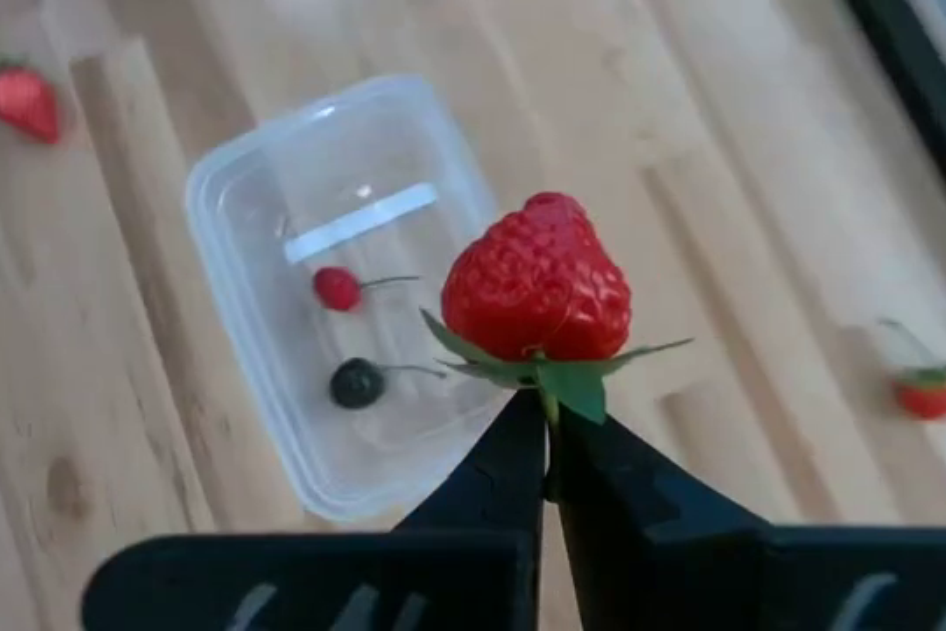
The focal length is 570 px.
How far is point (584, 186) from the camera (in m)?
0.301
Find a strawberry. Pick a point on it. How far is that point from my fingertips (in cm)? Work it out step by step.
Where the fingertips would meet: at (554, 413), depth ≈ 10.9 cm
Strawberry: at (16, 95), depth ≈ 28.7 cm
Ahead = object depth − fingertip depth = 28.7 − 10.9 = 17.8 cm
Right of the fingertips ≈ -25.9 cm
Down from the fingertips ≈ -13.2 cm
Straight-line distance = √(ahead² + right² + down²) = √(17.8² + (-25.9)² + (-13.2)²) = 34.1 cm
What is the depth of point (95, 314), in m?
0.295
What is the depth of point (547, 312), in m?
0.101
